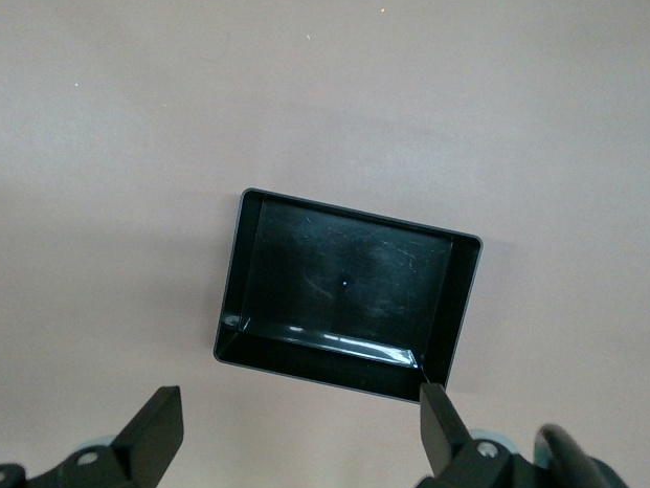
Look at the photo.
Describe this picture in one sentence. An empty black rectangular tray sits on a plain, pale surface, with two dark gripper fingers reaching in from the bottom of the view.
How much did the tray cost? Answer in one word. Unknown
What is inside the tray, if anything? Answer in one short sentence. There is nothing in the tray; it looks empty.
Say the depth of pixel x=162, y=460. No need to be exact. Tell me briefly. Around 13 centimeters.
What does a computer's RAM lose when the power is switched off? The data stored in it
